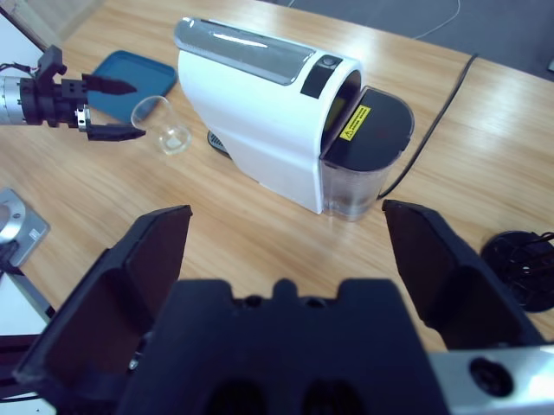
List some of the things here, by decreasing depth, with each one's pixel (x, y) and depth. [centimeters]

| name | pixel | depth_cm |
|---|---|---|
| blue tray | [150, 77] | 59.8 |
| clear glass cup | [156, 116] | 55.8 |
| black round base | [524, 262] | 33.8 |
| white coffee machine | [276, 106] | 25.2 |

